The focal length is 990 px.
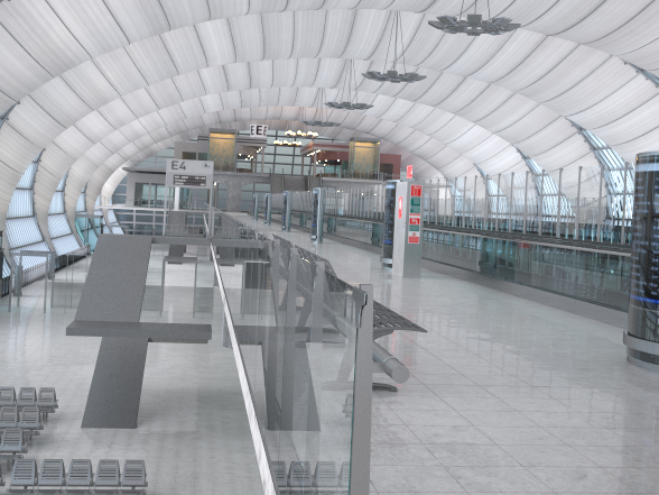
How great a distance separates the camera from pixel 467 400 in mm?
6768

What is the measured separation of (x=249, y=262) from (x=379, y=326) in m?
1.35

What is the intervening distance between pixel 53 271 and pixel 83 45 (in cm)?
1224

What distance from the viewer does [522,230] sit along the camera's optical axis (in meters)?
20.5

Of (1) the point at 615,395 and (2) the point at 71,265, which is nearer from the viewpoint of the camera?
(1) the point at 615,395

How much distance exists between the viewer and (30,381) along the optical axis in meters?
33.5

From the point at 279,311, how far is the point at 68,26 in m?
43.2

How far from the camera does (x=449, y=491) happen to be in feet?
15.0

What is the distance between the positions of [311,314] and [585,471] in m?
2.23

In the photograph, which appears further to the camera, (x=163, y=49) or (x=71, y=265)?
(x=163, y=49)

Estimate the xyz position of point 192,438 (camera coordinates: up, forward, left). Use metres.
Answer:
(-4.98, 26.53, 3.59)

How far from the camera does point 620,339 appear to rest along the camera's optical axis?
10.6m

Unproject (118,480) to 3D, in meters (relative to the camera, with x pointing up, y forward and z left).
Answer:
(-4.68, 20.50, 4.25)

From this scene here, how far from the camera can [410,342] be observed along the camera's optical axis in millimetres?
9550

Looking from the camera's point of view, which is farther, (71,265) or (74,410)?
(71,265)

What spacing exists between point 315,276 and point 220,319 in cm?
5029

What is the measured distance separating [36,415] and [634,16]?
35865 mm

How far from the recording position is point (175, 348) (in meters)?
42.2

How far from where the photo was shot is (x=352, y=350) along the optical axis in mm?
2521

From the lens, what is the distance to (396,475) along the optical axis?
15.7 feet

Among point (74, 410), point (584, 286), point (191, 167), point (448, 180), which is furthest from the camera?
point (191, 167)

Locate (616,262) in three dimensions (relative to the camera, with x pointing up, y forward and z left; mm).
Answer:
(-180, 12186, -3553)

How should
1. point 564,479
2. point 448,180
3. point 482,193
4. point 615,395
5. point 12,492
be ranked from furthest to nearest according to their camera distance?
point 448,180 > point 482,193 > point 12,492 > point 615,395 > point 564,479
